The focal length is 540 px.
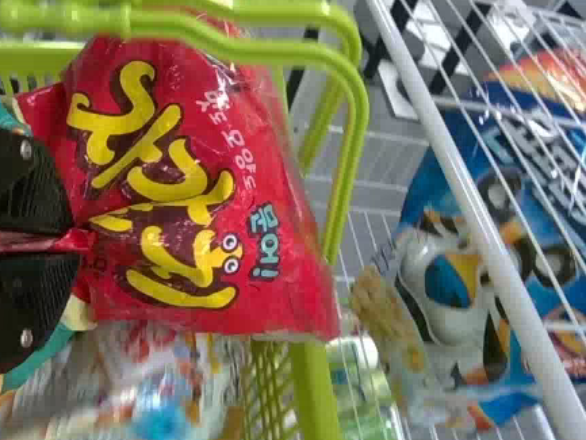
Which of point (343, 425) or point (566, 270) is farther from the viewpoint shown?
point (343, 425)

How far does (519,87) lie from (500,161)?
6.9 cm

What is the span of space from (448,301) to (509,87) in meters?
0.190

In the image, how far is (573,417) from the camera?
20.5 centimetres

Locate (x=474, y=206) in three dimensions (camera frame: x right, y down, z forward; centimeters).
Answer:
(9.0, -0.7, 27.4)

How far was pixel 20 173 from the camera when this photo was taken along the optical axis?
134 millimetres

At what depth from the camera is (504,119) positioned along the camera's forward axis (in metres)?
0.459

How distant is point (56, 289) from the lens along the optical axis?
15.4cm

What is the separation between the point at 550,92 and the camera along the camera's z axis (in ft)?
1.505

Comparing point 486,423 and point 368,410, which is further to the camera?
point 368,410

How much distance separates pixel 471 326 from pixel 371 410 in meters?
0.364

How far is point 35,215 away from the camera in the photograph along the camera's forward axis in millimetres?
147

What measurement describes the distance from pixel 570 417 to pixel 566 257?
0.716ft

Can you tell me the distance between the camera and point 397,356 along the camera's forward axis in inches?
19.77

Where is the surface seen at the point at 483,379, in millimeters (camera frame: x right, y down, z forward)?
(153, 129, 432)

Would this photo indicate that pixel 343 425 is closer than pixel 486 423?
No

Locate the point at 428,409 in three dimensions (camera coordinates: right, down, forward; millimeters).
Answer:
(123, 173, 486)

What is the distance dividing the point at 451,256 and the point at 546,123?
0.130 m

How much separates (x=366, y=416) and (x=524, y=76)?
49.4cm

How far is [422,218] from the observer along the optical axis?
0.516 meters

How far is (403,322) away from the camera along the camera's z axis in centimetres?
49.7
